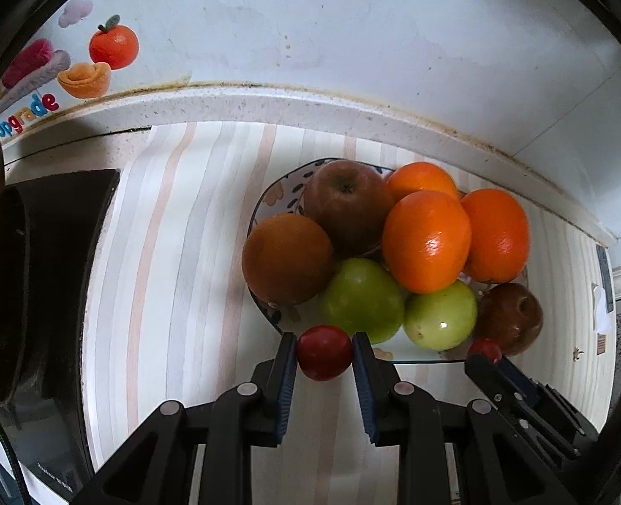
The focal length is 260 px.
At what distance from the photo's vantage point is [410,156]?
0.837 ft

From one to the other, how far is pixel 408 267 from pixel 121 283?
0.222m

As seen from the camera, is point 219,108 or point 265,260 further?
point 219,108

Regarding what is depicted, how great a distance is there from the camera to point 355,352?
0.106 m

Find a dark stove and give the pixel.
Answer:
(59, 281)

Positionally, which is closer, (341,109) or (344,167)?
(344,167)

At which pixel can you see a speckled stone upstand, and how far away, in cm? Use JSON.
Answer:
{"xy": [279, 108], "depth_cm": 22.0}

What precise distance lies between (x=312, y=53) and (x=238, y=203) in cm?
14.5

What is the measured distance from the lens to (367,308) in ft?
0.473

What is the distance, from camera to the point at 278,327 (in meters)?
0.161

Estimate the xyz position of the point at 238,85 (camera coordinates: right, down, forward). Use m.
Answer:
(-0.069, -0.159, 0.202)

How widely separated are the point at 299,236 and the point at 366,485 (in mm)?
218

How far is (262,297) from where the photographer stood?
0.145m

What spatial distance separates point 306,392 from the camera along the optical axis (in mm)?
176

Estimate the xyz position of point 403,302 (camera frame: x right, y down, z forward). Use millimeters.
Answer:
(60, 32, 157)

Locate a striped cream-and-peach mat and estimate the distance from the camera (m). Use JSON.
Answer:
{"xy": [173, 260], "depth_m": 0.192}

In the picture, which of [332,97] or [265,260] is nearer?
[265,260]

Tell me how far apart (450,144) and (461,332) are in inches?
7.70

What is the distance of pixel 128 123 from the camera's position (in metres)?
0.215

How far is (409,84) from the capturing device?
7.34 inches

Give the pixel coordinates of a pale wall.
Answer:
(363, 40)
